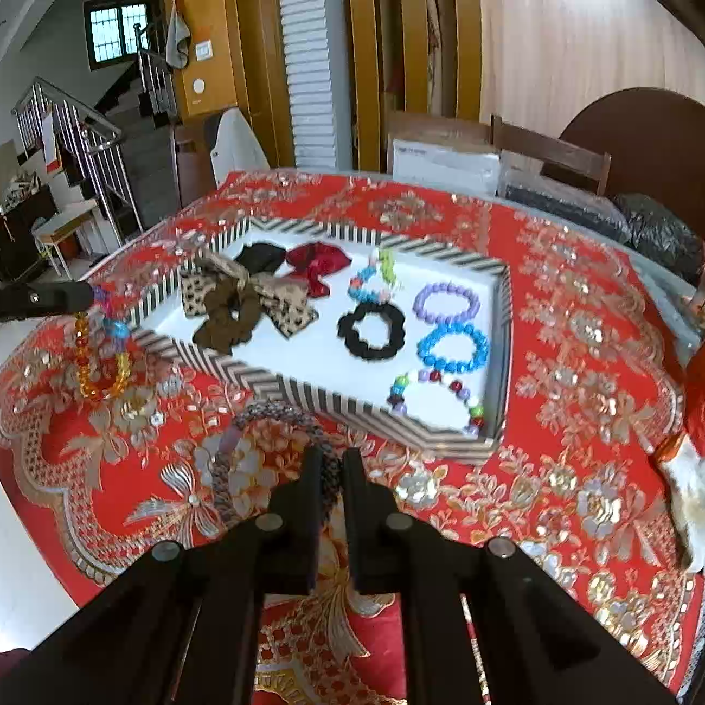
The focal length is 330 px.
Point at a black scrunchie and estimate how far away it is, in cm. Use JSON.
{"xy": [387, 312], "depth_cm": 29.0}
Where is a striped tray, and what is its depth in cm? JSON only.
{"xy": [266, 385], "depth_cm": 23.4}
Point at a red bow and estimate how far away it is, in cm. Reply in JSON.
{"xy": [314, 260], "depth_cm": 34.6}
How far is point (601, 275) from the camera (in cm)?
36.3
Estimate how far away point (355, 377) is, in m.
0.259
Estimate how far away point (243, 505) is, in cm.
19.7
